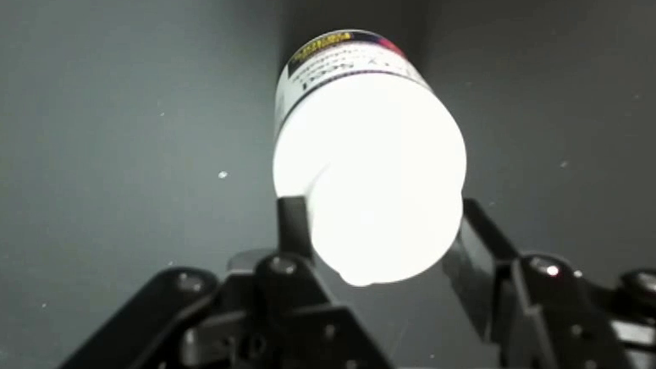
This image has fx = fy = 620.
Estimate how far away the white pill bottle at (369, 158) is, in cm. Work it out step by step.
True span ~ 5.2 cm
Edges: (272, 158), (465, 158)
Apparent span = 465 - 272 = 193 px
Distance from the camera = focal length * true span / apparent span = 620 * 5.2 / 193 = 16.7 cm
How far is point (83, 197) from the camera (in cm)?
27.2
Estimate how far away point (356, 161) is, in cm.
15.7
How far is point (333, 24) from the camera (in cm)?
24.0
